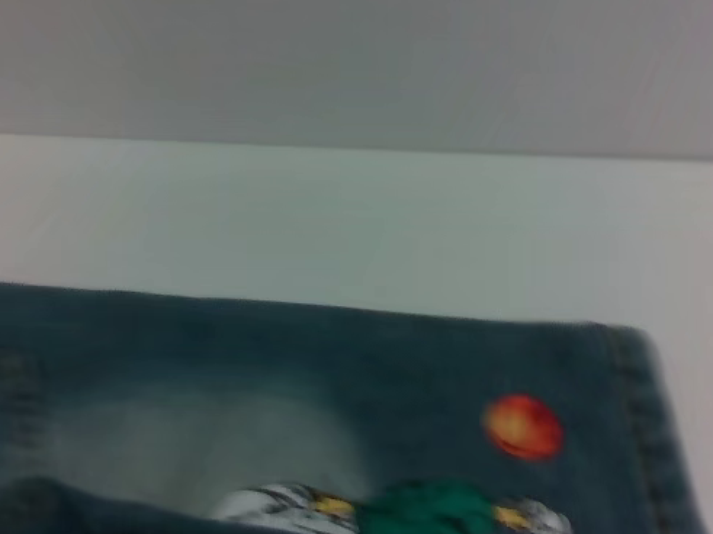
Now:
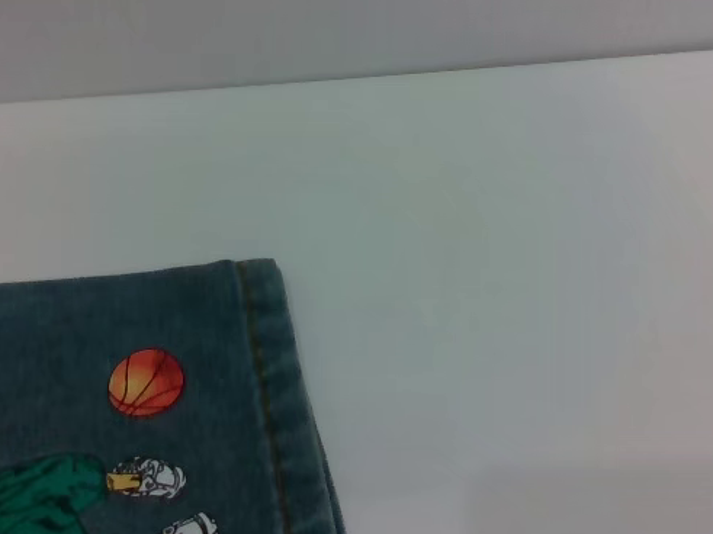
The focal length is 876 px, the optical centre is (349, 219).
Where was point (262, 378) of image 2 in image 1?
[642, 445]
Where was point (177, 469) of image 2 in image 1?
[562, 516]
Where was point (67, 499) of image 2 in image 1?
[461, 522]
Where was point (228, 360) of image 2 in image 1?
[603, 420]
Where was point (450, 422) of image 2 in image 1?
out of view
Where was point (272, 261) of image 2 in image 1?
[643, 332]
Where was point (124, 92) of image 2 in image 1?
[486, 151]
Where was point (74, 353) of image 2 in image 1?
[456, 386]
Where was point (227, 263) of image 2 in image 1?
[598, 326]
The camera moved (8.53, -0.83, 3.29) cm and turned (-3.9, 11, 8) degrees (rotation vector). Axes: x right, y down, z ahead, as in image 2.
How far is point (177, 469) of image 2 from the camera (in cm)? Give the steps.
In image 1: (562, 516)
Lens distortion: small
Corrected for the turn = (562, 516) rotated by (3.9, -11, -8) degrees = (421, 424)
Shift in x = 421 - 177 = 244 px
Pixels from centre = 421 - 349 = 72 px
Depth = (focal length * move right - pixels from centre * move ahead) / shift = (876 * 8.53 - 72 * 3.29) / 244 = (7472.28 - 236.88) / 244 = 7235.4 / 244 = 29.7 cm
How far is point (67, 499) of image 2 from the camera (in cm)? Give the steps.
In image 1: (461, 522)
Lens distortion: small
Corrected for the turn = (461, 522) rotated by (3.9, -11, -8) degrees = (328, 448)
Shift in x = 328 - 67 = 261 px
Pixels from centre = 328 - 349 = -21 px
Depth = (focal length * move right - pixels from centre * move ahead) / shift = (876 * 8.53 - (-21) * 3.29) / 261 = (7472.28 - (-69.09)) / 261 = 7541.37 / 261 = 28.9 cm
